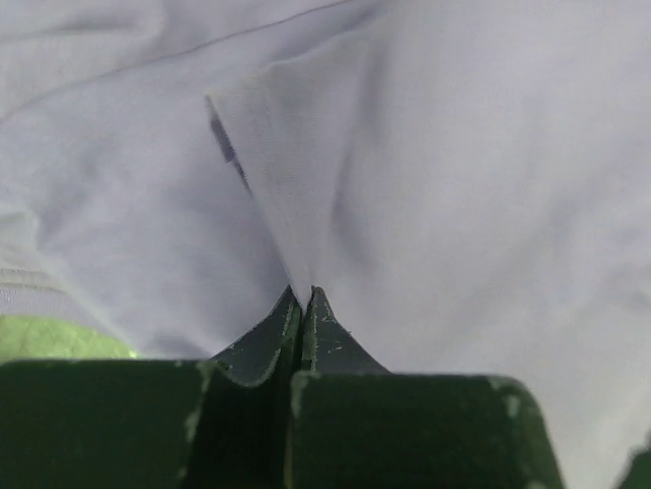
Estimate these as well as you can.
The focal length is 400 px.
Input: lateral delta fingertips to the cloth @ (441, 157)
a. left by 67 mm
b. right by 67 mm
Output: b
Input: How far is the cloth @ (441, 157) beyond where the jaws currently end, along the gripper axis?
a. 56 mm
b. 34 mm
c. 146 mm
d. 90 mm
Output: d
